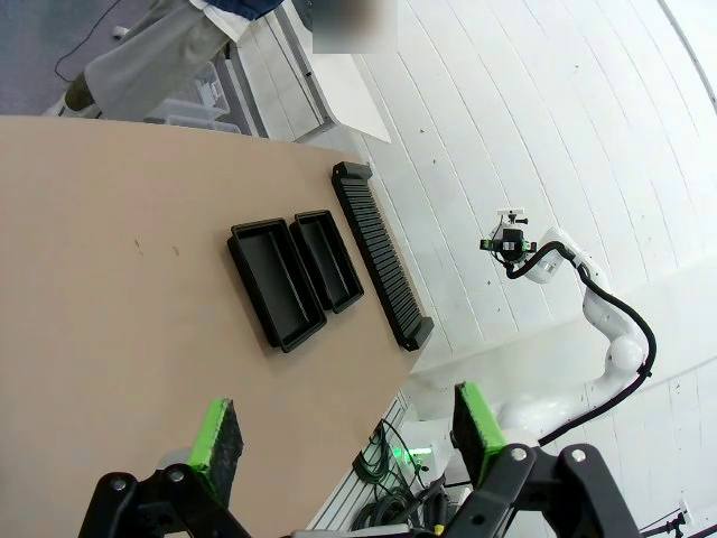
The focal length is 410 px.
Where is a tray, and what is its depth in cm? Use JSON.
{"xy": [262, 249], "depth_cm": 62.1}
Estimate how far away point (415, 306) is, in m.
1.077
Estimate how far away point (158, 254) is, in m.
0.438
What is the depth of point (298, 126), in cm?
239.1
